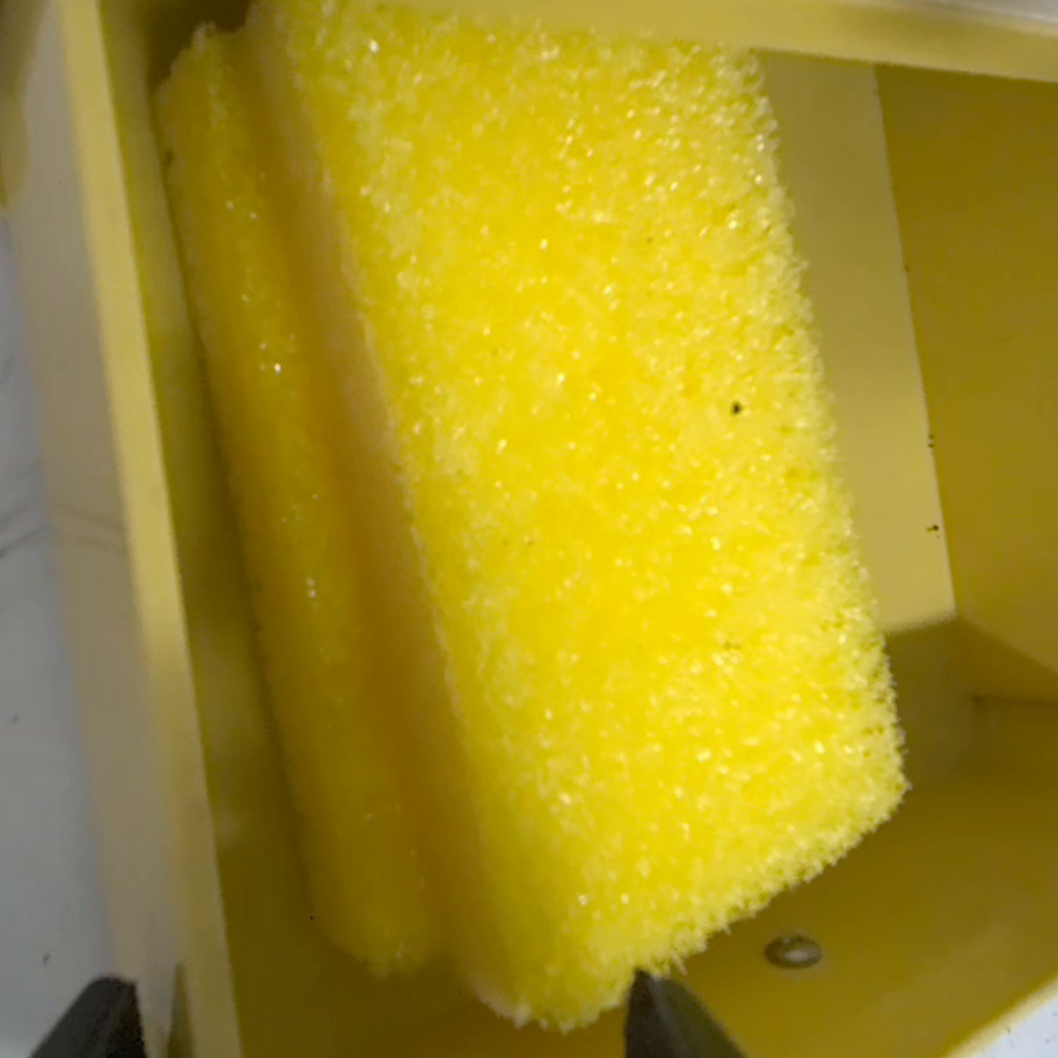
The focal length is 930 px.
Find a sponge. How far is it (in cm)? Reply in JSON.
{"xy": [515, 253], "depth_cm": 10.8}
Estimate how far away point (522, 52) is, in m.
0.110
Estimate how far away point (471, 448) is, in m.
0.103
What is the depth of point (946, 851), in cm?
16.8
